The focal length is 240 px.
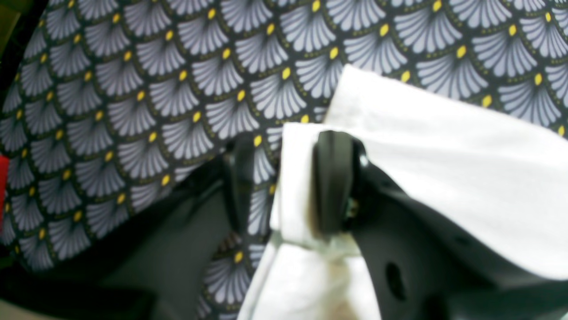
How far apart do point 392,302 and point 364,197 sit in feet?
0.105

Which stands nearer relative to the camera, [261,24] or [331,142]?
[331,142]

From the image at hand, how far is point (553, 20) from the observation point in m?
0.114

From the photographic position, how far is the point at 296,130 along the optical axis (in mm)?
122

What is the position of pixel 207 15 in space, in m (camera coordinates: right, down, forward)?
(-0.047, -0.086, 0.140)

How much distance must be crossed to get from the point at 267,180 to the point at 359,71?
73 millimetres

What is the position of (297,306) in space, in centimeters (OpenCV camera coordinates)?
(0.4, 7.0, 11.7)

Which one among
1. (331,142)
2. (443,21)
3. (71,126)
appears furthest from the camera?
(71,126)

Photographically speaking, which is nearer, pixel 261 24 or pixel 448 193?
pixel 448 193

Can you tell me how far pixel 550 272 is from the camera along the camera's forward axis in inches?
4.15

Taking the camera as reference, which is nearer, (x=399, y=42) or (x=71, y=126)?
(x=399, y=42)

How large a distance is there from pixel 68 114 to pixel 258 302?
0.525ft

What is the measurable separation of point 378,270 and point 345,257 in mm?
36

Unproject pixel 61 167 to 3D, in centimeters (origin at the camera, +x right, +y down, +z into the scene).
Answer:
(-13.9, 0.3, 14.5)

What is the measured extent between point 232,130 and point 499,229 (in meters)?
0.139

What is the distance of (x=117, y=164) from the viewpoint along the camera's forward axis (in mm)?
139

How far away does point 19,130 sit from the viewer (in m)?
0.154

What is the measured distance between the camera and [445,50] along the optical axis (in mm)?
120

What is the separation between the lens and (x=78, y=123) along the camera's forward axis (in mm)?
146

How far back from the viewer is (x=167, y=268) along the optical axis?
2.45 inches

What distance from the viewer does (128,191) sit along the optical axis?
0.449 feet

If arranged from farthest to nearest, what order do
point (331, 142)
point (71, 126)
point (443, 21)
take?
point (71, 126)
point (443, 21)
point (331, 142)

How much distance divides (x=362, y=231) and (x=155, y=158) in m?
0.117
